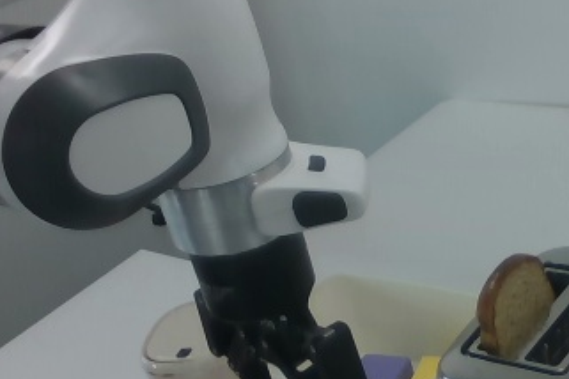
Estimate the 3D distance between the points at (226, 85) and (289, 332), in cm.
17.1
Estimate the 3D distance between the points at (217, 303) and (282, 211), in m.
0.084
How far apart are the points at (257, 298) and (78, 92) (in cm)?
18.5
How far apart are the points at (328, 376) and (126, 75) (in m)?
0.230
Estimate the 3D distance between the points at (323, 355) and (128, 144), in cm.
19.0
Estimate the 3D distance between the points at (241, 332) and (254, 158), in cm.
14.3
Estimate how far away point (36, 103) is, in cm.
54.1
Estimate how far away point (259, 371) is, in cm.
79.7
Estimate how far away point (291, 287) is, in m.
0.689
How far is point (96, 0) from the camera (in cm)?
57.1
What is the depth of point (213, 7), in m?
0.591
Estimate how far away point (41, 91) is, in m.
0.543
